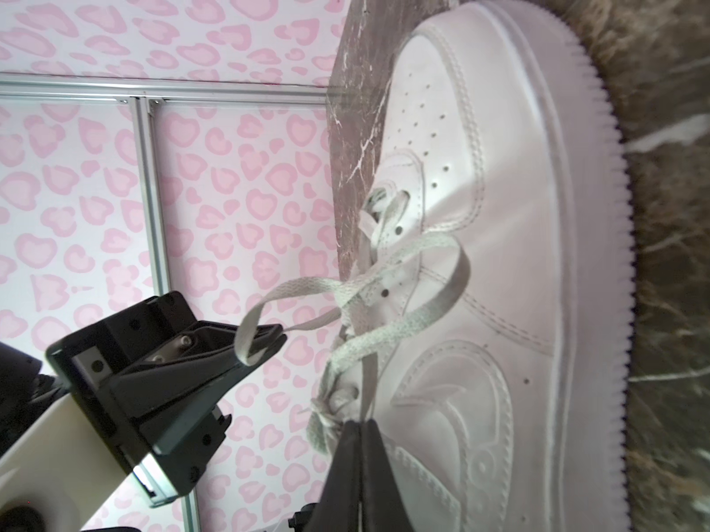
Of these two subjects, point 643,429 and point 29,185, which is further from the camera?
point 29,185

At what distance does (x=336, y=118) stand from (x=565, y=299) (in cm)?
55.9

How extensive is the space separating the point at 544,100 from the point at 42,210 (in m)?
0.892

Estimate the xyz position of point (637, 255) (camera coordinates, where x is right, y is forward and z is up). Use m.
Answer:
(0.096, 0.099, 0.003)

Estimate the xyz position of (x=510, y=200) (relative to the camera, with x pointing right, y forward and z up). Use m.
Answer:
(0.055, 0.105, 0.022)

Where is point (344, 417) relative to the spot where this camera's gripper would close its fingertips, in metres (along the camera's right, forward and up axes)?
(-0.005, 0.022, -0.005)

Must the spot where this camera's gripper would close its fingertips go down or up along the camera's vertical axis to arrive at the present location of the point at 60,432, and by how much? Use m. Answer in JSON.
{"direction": "down", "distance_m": 0.021}

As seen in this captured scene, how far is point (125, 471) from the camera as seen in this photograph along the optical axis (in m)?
0.164

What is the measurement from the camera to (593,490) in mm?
103

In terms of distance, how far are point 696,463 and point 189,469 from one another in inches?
8.70

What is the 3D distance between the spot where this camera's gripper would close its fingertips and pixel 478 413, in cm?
4.0

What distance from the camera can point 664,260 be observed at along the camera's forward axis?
0.092 meters

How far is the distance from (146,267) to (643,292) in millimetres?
814

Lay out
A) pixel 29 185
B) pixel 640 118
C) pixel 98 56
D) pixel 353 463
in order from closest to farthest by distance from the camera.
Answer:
pixel 353 463 → pixel 640 118 → pixel 98 56 → pixel 29 185

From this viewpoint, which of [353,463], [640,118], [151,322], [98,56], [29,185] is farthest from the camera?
[29,185]

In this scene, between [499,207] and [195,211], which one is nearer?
[499,207]

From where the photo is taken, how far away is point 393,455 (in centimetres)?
10.2

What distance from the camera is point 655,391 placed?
9.7cm

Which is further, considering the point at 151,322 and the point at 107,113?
the point at 107,113

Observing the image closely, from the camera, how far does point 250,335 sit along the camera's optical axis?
15.5 cm

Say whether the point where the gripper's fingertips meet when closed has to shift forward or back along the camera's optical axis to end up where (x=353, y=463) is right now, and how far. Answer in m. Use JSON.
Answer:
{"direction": "back", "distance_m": 0.020}

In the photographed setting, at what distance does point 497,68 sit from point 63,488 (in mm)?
239

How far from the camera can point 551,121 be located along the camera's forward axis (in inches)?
4.01

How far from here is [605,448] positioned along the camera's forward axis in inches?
4.11

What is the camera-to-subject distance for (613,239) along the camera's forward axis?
97 mm

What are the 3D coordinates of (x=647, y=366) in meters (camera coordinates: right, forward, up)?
(0.099, 0.099, -0.032)

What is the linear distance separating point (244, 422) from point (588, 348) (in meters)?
0.823
